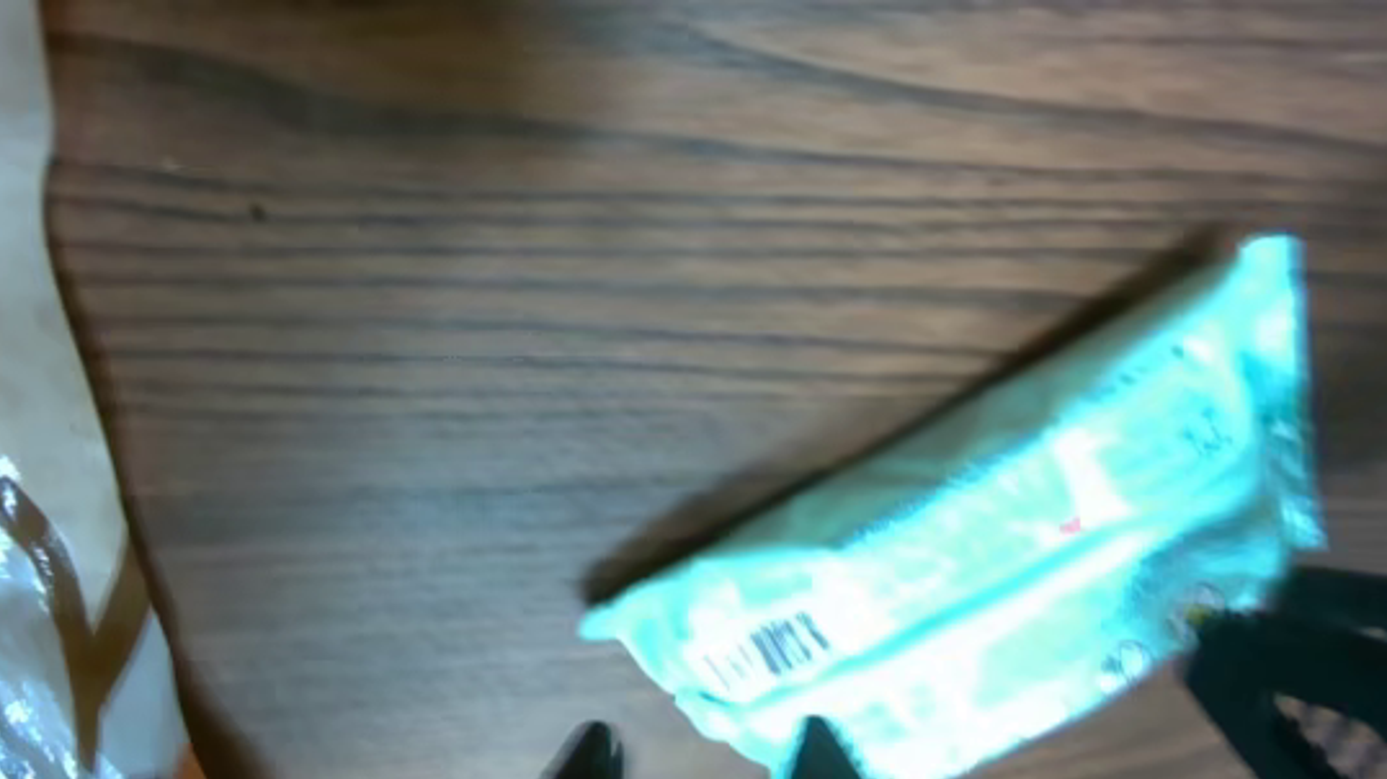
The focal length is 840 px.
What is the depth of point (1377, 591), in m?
0.155
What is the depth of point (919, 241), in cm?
13.5
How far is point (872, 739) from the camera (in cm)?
16.8
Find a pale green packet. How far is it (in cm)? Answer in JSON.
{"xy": [955, 594], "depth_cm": 15.0}
